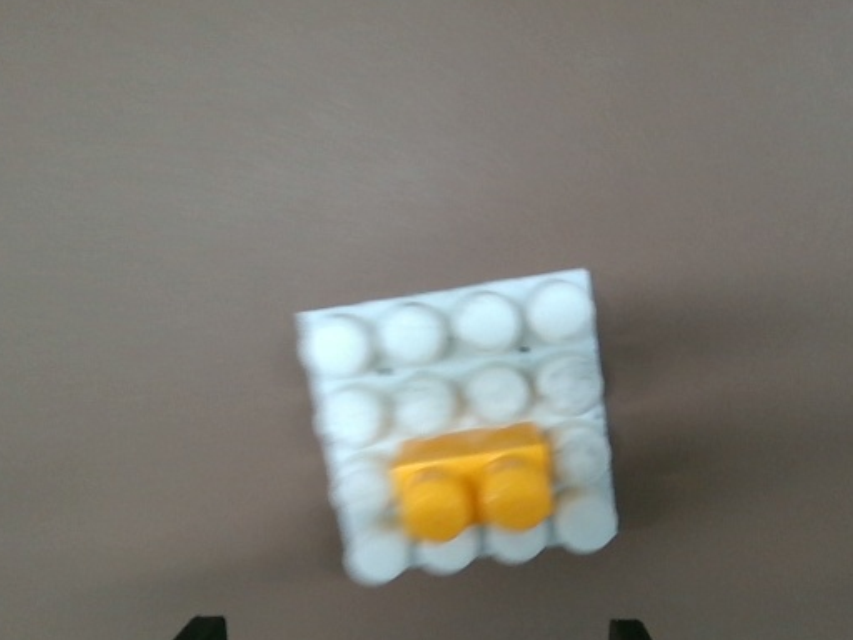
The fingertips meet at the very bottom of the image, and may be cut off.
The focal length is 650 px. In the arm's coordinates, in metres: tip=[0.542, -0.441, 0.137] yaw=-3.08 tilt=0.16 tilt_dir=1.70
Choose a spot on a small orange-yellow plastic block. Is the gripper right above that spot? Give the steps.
Small orange-yellow plastic block: at (458, 480)
Where the gripper would land: (431, 498)
Offset right in the picture: about 0.010 m
Offset up in the picture: about 0.004 m
Picture right, in the arm's axes = (cos(yaw), sin(yaw)) = (cos(-3.08), sin(-3.08)) = (-0.998, -0.062)
Picture up, in the arm's axes = (-sin(yaw), cos(yaw)) = (0.062, -0.998)
Move = offset right * picture right + offset up * picture up = 0.010 * (-0.998, -0.062) + 0.004 * (0.062, -0.998) = (-0.010, -0.005) m
Target = tip + move = (0.542, -0.441) + (-0.010, -0.005) = (0.532, -0.446) m
Distance to move = sqrt((-0.010)^2 + (-0.005)^2) = 0.011 m
Lined up (within 0.02 m)? 0.011 < 0.02, so yes
